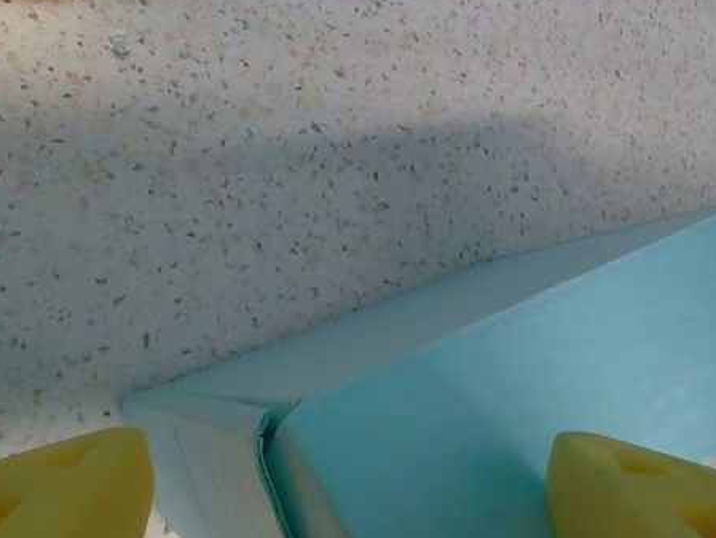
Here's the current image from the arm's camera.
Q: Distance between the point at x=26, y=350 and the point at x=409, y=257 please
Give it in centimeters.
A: 13 cm
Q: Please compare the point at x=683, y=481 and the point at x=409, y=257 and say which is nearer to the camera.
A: the point at x=683, y=481
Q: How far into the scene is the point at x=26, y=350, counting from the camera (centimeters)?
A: 17 cm
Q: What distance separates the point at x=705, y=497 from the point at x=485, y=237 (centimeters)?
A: 19 cm
